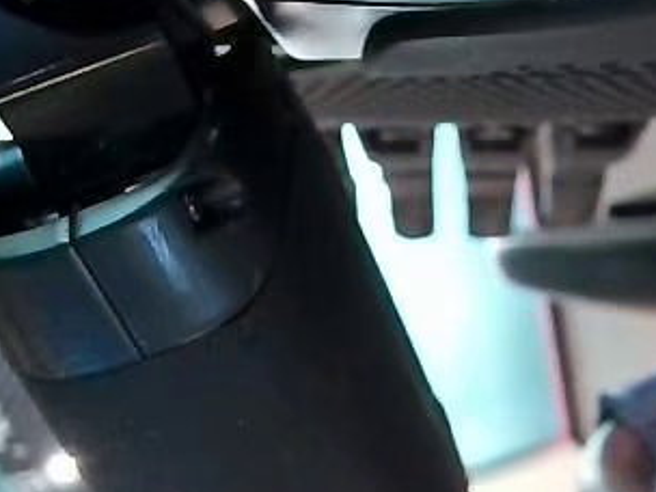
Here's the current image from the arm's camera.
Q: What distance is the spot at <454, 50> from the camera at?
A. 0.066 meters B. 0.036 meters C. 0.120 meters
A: A.
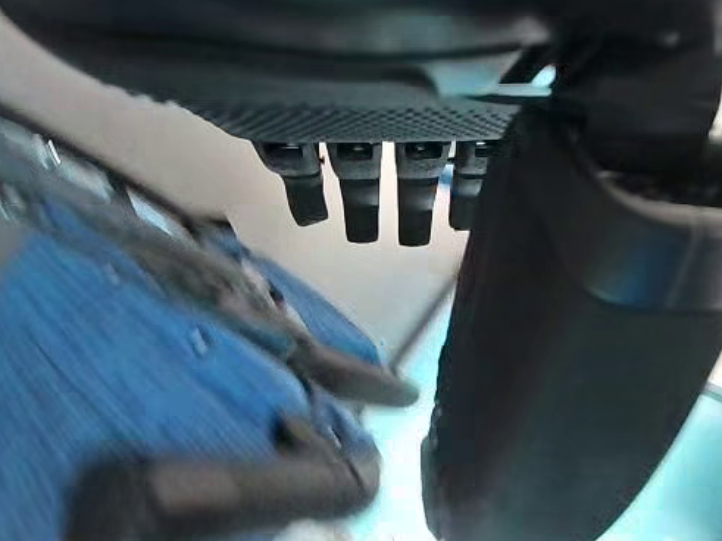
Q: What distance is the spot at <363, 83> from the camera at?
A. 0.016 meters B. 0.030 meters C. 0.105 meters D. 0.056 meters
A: D.
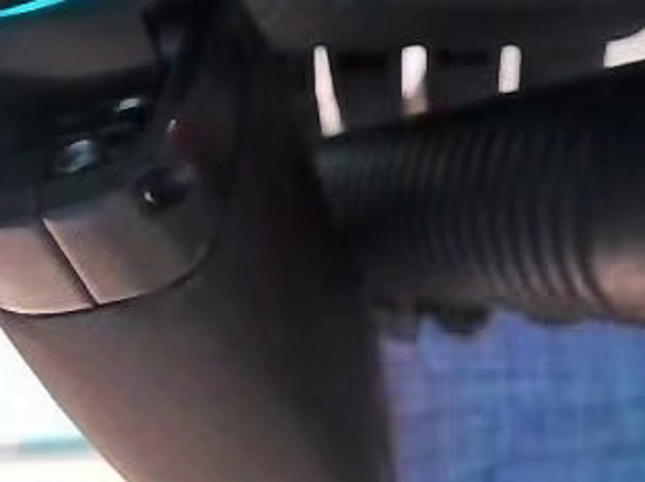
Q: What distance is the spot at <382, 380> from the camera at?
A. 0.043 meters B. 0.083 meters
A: B.
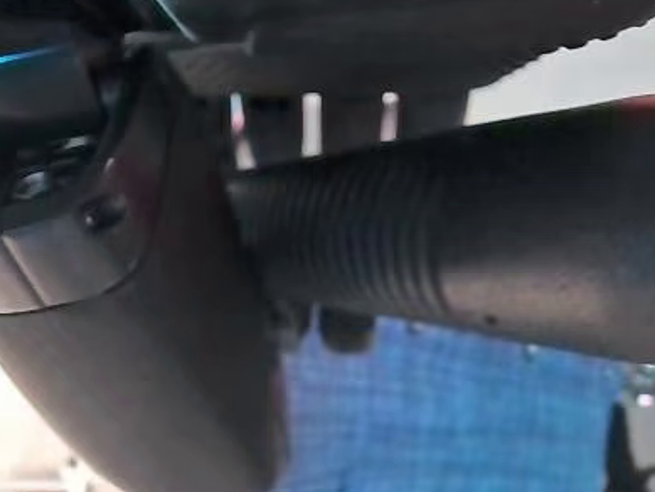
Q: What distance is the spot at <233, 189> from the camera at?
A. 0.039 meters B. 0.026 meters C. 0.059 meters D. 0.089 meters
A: D.
